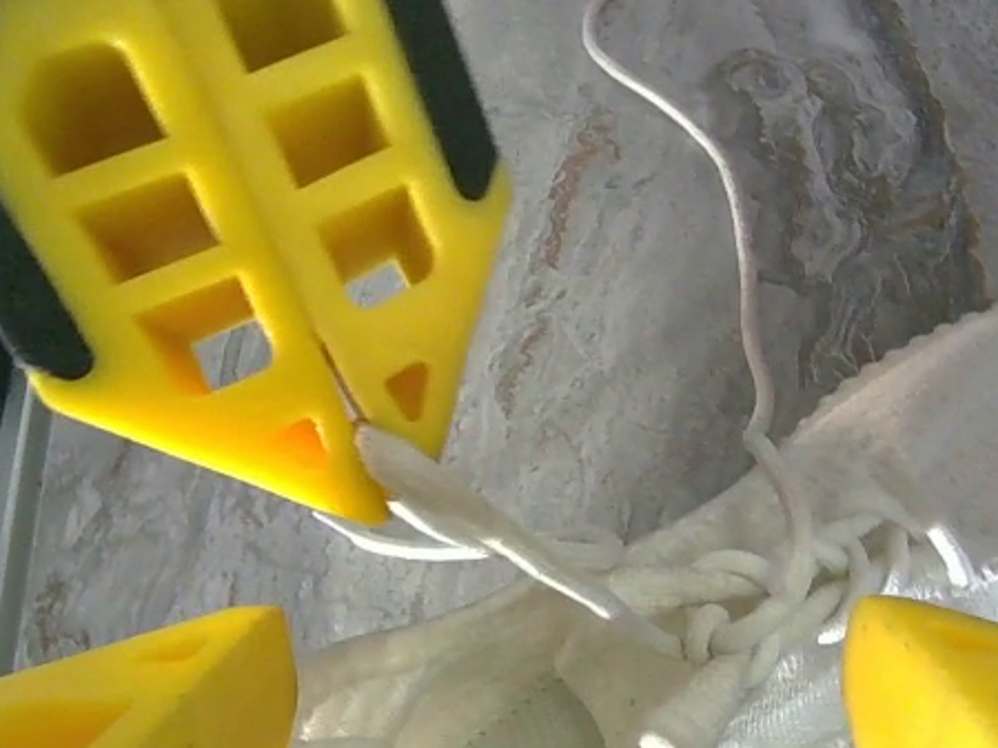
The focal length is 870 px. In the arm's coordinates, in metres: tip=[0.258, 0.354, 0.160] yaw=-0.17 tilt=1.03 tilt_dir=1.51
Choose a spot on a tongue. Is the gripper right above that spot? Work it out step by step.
Tongue: at (480, 522)
Going straight down, the gripper lands at: (642, 729)
Gap right in the image: about -0.009 m
Gap up in the image: about 0.014 m
Image right, in the arm's axes = (cos(yaw), sin(yaw)) = (cos(-0.17), sin(-0.17)) = (0.986, -0.169)
Image up, in the arm's axes = (-sin(yaw), cos(yaw)) = (0.169, 0.986)
Move = gap right * image right + gap up * image up = -0.009 * (0.986, -0.169) + 0.014 * (0.169, 0.986) = (-0.007, 0.015) m
New position = tip + move = (0.258, 0.354) + (-0.007, 0.015) = (0.251, 0.369) m
Length of the move = sqrt((-0.007)^2 + 0.015^2) = 0.017 m
Lined up (within 0.02 m)? 0.017 < 0.02, so yes
